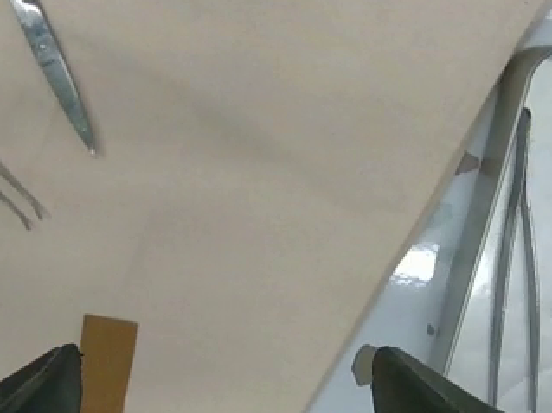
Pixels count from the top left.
### Say the depth of the spot at pixel <11, 52>.
roughly 278 millimetres

### What distance separates the spot at pixel <54, 49> from the camera?
roughly 275 millimetres

### Say the depth of the spot at pixel <308, 273>.
roughly 291 millimetres

### how far away is the spot at pixel <449, 156> from the camera in this shot
roughly 276 millimetres

### Distance, the spot at pixel <449, 156> to the spot at pixel <54, 49>?
roughly 162 millimetres

### How far away from the viewer does the spot at pixel <383, 123> sit?
roughly 276 millimetres

